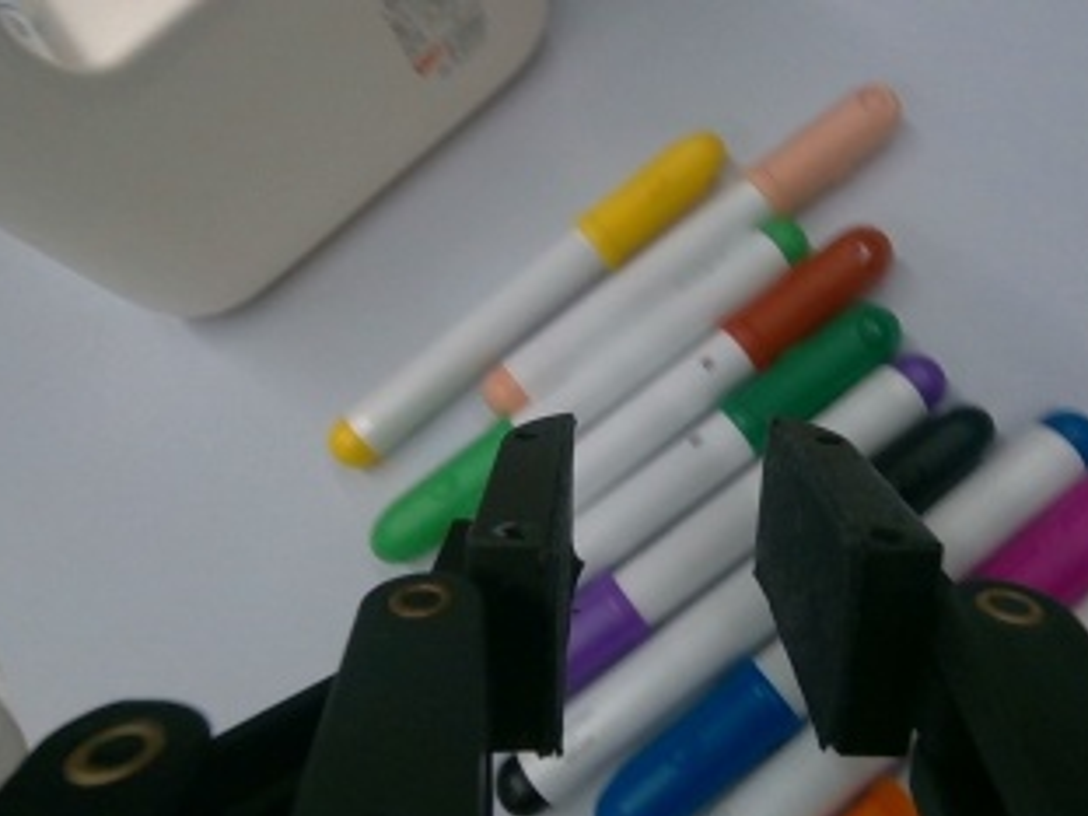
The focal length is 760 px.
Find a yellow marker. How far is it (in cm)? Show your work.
Pixel: (634, 215)
Opposite edges: (334, 453), (719, 145)
Size in the image = √((719 - 334)² + (453 - 145)²) = 493 px
Real size ≈ 13.5 cm
Depth = focal length × real size / size in the image = 760 × 13.5 / 493 = 20.8 cm
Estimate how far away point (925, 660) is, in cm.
7.2
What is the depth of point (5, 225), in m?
0.183
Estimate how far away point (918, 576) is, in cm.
7.1
